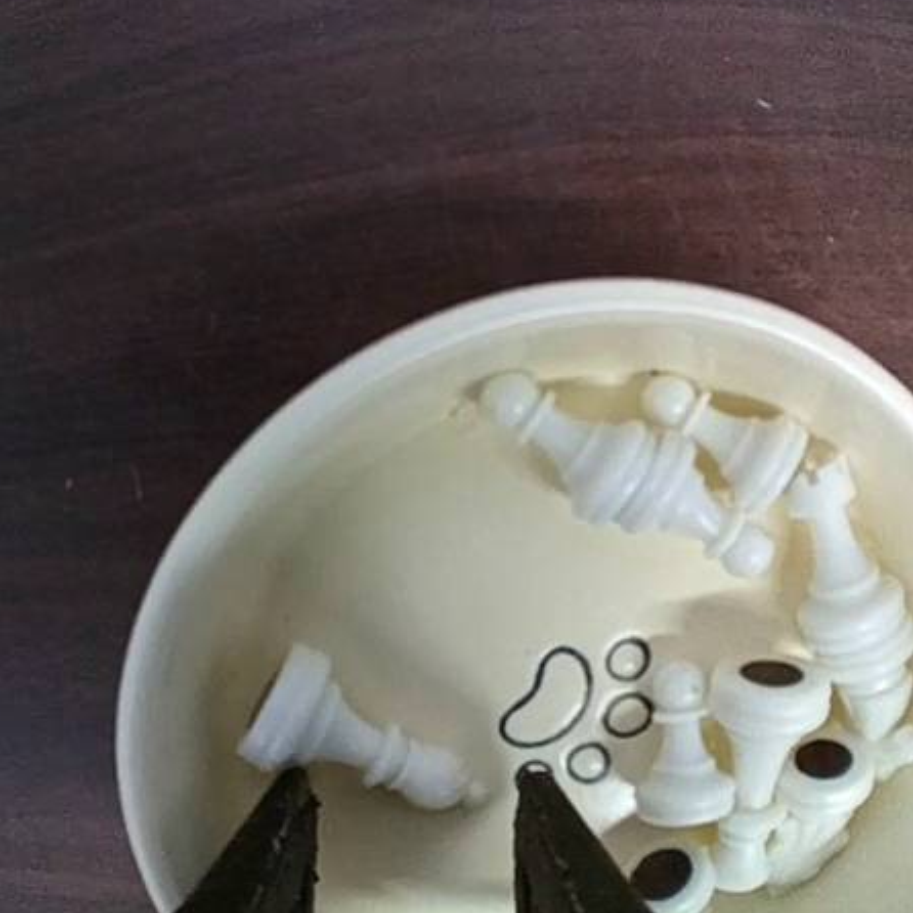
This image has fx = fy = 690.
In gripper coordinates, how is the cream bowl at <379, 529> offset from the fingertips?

Left: 0.006 meters, then up: 0.034 meters, then forward: 0.024 meters.

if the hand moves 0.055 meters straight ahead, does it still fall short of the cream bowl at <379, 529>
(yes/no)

No.

